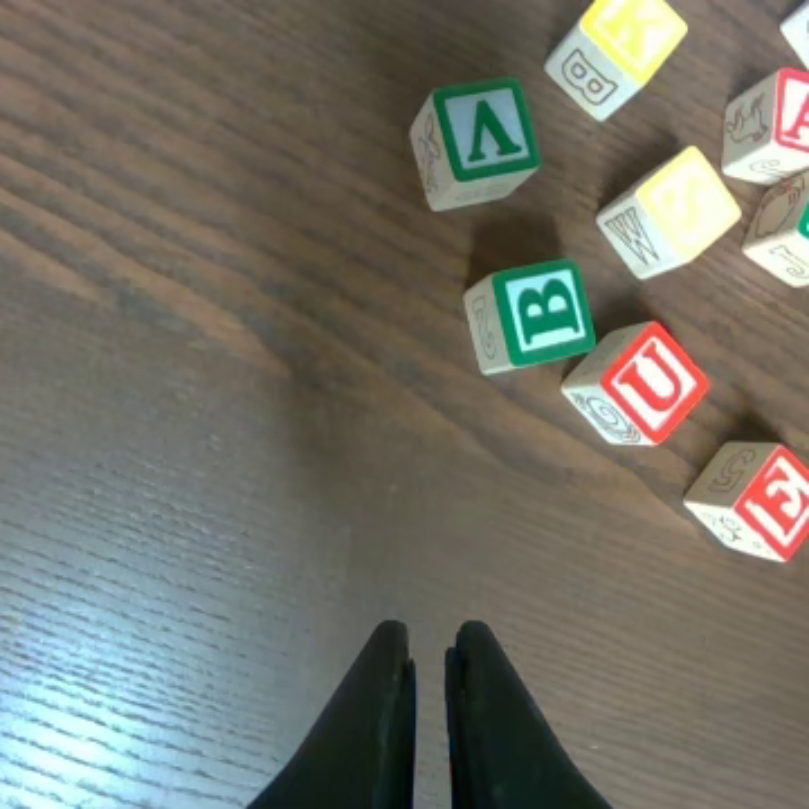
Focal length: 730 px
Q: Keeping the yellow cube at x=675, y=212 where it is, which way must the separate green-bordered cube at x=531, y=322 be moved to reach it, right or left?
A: Right.
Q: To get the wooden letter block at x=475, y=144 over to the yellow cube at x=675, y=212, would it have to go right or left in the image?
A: Right.
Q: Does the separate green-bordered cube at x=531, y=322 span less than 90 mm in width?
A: Yes.
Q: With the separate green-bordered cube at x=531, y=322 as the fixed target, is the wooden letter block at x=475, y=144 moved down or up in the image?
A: Down.
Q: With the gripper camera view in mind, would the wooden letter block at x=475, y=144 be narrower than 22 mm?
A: No.
